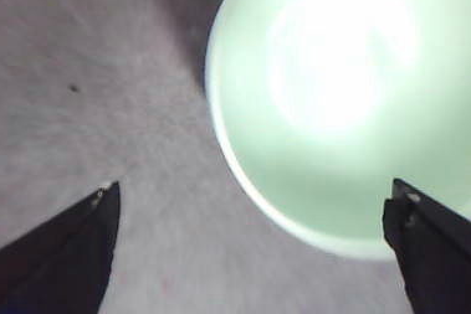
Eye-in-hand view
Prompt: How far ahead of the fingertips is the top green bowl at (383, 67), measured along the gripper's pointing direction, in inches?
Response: I'd say 6.4 in.

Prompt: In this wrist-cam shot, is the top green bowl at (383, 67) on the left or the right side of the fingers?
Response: Looks like right.

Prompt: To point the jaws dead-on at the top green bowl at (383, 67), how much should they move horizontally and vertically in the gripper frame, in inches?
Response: You'd move 2.6 in to the right and 0.9 in down.

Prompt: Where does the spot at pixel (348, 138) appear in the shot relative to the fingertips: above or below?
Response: In the shot, the spot at pixel (348, 138) is above the fingertips.

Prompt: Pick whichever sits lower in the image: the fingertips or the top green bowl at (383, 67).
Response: The fingertips are lower in the image.

